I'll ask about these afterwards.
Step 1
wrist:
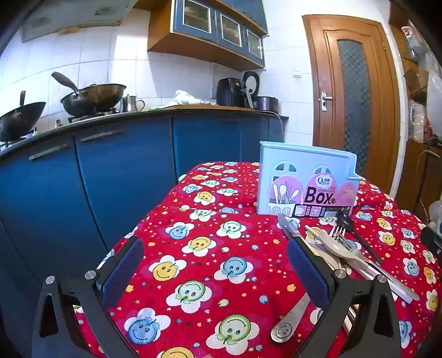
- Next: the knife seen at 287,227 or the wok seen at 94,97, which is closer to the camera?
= knife
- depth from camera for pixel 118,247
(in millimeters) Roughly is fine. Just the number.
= 186
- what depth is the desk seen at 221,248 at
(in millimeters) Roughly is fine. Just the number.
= 198
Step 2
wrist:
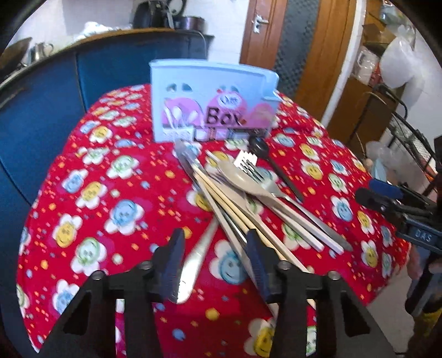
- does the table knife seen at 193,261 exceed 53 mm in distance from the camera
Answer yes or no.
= Yes
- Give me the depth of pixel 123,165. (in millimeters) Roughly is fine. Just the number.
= 189
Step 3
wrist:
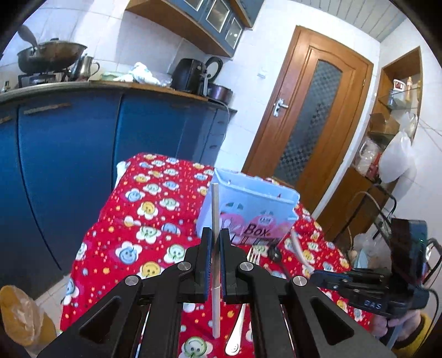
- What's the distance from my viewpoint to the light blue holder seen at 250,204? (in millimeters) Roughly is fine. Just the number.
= 265
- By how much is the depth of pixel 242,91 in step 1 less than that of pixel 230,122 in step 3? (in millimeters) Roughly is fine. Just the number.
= 436
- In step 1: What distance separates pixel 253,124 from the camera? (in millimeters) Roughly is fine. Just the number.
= 1065
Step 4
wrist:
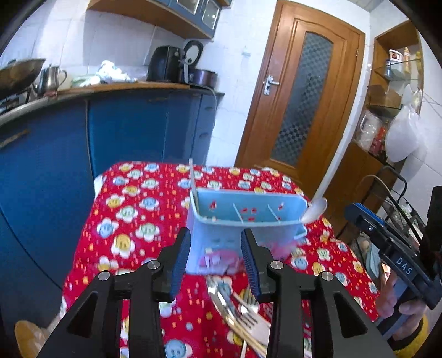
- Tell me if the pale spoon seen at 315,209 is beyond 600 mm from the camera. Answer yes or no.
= No
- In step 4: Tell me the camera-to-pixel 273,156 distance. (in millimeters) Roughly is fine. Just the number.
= 1483
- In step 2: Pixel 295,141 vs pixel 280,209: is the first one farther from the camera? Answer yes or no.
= Yes
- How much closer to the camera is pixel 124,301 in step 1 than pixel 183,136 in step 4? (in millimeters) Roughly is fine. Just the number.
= 955
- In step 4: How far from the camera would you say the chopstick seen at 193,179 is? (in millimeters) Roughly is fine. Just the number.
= 200
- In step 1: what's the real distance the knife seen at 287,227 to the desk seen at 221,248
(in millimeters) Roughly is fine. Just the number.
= 99
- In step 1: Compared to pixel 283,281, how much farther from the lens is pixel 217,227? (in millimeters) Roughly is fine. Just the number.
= 94
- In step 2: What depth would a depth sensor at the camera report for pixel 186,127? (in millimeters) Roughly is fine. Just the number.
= 216
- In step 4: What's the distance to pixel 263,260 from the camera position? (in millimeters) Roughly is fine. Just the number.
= 82
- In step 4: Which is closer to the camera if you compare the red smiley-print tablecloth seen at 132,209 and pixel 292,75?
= red smiley-print tablecloth seen at 132,209
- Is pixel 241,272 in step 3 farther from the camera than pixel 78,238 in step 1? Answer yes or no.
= No
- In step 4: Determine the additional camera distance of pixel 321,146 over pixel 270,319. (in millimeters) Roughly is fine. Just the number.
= 1101
